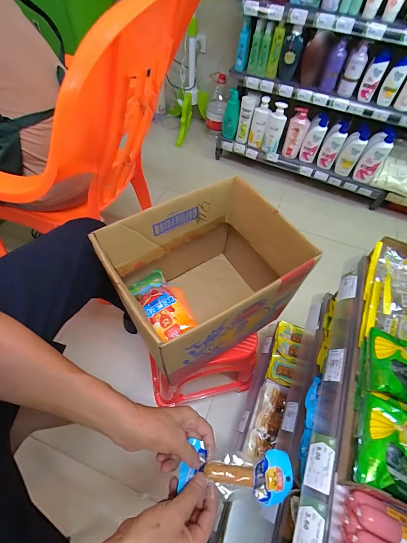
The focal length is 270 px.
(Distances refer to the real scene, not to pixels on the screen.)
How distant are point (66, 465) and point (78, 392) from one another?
2.232 feet

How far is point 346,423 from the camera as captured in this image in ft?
1.32

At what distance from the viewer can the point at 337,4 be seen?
1.05 m

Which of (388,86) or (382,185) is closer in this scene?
(388,86)

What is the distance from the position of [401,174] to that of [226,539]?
60.03 inches

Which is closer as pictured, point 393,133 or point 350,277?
point 350,277

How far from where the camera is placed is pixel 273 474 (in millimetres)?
402

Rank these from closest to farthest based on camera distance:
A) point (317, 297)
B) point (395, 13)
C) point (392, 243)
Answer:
point (392, 243) < point (317, 297) < point (395, 13)

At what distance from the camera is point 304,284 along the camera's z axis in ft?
4.46

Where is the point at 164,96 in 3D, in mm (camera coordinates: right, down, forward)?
(-219, -985, 1538)

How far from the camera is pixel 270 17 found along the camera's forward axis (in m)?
1.17

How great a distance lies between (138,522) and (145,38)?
67.0cm

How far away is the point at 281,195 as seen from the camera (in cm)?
151.0

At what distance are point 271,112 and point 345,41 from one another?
14.31 inches

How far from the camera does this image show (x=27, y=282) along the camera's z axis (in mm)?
501

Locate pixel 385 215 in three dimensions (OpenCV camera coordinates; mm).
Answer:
(938, -290, 1406)

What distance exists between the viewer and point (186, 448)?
38.1cm

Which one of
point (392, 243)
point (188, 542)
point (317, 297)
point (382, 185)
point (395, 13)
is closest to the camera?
point (188, 542)

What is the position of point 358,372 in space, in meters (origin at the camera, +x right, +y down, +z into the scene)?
(0.248, 0.162, 0.437)

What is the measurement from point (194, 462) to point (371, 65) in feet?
4.83

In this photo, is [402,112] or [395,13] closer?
[395,13]

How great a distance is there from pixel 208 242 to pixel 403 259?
43.1 centimetres

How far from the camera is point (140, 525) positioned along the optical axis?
1.060 feet
